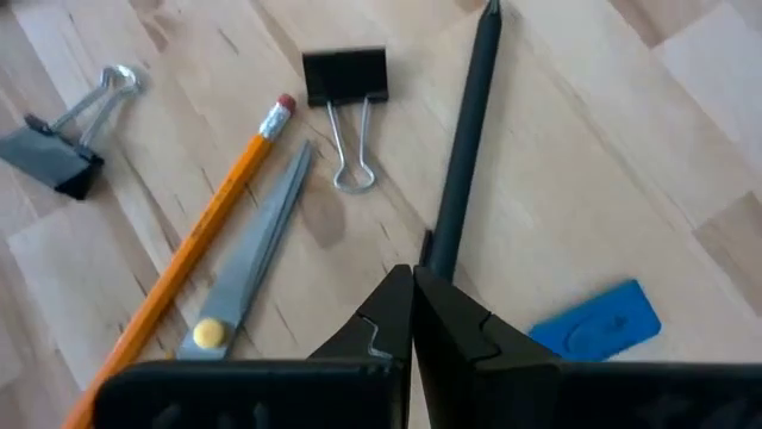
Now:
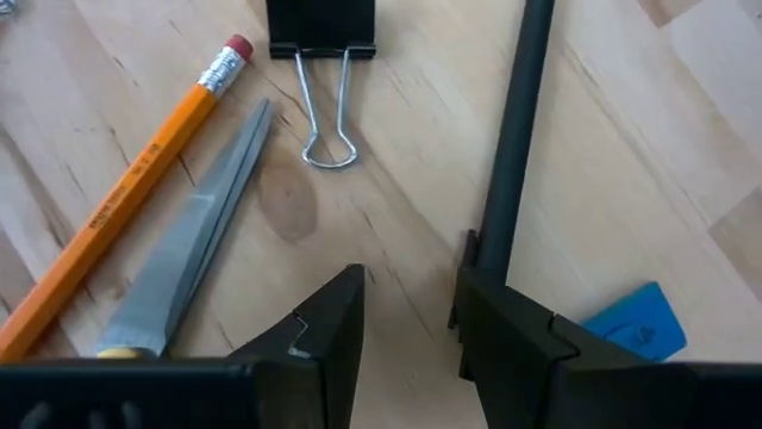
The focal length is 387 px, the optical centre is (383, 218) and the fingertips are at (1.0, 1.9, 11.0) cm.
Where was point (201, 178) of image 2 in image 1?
[261, 200]
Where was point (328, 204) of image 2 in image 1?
[353, 217]
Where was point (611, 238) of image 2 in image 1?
[594, 241]
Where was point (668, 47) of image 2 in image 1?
[660, 65]
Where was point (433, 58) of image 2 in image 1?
[438, 95]
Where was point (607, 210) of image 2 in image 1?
[591, 216]
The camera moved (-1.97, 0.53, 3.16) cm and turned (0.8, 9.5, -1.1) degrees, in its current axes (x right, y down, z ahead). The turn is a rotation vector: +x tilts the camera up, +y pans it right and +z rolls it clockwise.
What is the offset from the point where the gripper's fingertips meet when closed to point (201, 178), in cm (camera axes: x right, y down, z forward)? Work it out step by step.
In image 1: (261, 200)
Lens distortion: small
Without the rotation = (261, 200) rotated by (-0.8, -9.5, 1.1) degrees = (186, 201)
Shift in y = 201 - 178 = 23 px
Pixels from centre = 201 - 218 = -17 px
Depth = (focal length * move down - pixels from centre * move ahead) / shift = (387 * 0.53 - (-17) * 3.16) / 23 = (205.11 - (-53.72)) / 23 = 258.83 / 23 = 11.3 cm
Right of the camera = (x - centre x) * depth / focal length = (201 - 383) * 11.3 / 387 = -5.3 cm
Down from the camera = (y - centre y) * depth / focal length = (178 - 218) * 11.3 / 387 = -1.2 cm
From the fingertips = (right, down, depth) - fingertips = (-5.3, -1.2, 11.3) - (1.0, 1.9, 11.0) = (-6.3, -3.1, 0.3) cm
Is that point where the fingertips would close? no
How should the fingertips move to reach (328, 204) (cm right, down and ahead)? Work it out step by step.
In image 1: (353, 217)
Lens distortion: small
Without the rotation = (353, 217) rotated by (-0.8, -9.5, 1.1) degrees = (287, 221)
Shift in x = 287 - 328 = -41 px
Pixels from centre = 287 - 383 = -96 px
Depth = (focal length * move right - pixels from centre * move ahead) / shift = (387 * (-1.97) - (-96) * 3.16) / (-41) = (-762.39 - (-303.36)) / (-41) = -459.03 / (-41) = 11.2 cm
Right of the camera = (x - centre x) * depth / focal length = (328 - 383) * 11.2 / 387 = -1.6 cm
Down from the camera = (y - centre y) * depth / focal length = (204 - 218) * 11.2 / 387 = -0.4 cm
From the fingertips = (right, down, depth) - fingertips = (-1.6, -0.4, 11.2) - (1.0, 1.9, 11.0) = (-2.6, -2.3, 0.2) cm
Is that point where the fingertips would close? no
